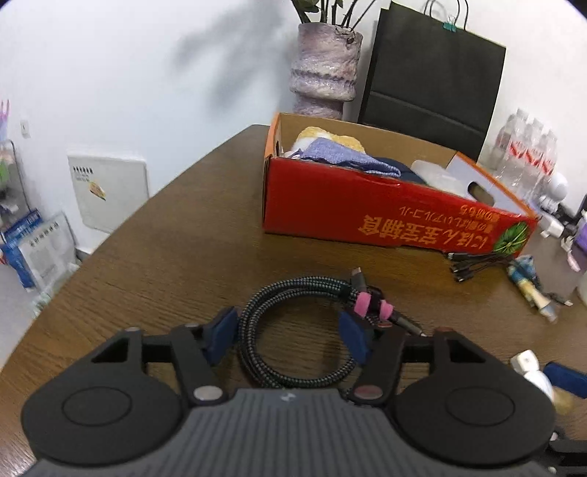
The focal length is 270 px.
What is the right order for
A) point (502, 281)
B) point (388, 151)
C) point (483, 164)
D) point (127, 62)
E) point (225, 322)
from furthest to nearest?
point (127, 62) > point (483, 164) > point (388, 151) > point (502, 281) > point (225, 322)

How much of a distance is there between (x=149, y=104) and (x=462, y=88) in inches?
30.00

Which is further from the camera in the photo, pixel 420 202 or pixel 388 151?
pixel 388 151

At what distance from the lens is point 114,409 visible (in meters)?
0.04

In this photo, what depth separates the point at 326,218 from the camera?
0.23 metres

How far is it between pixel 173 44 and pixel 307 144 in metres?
0.54

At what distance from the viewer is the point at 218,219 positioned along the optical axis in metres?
0.26

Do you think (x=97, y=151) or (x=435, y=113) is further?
(x=97, y=151)

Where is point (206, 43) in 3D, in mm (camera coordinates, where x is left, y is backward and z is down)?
(201, -507, -490)

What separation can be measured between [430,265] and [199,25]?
70.1 centimetres

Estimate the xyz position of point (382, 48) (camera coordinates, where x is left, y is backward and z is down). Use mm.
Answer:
(-166, -378, -354)

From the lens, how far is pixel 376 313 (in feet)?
0.53

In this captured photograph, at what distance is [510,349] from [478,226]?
5.03 inches

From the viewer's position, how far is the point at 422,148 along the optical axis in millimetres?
404

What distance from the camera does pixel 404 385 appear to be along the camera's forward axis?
0.464 ft

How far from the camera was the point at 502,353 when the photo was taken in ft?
0.53

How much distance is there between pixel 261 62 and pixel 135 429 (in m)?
0.67

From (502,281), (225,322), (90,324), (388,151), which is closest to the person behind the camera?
(225,322)

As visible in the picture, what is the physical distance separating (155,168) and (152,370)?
755mm

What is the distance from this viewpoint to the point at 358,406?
0.182 ft

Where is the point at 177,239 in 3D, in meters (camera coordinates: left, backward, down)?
(0.097, -0.225, -0.005)

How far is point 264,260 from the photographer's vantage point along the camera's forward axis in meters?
0.22

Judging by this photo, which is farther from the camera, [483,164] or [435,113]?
[483,164]
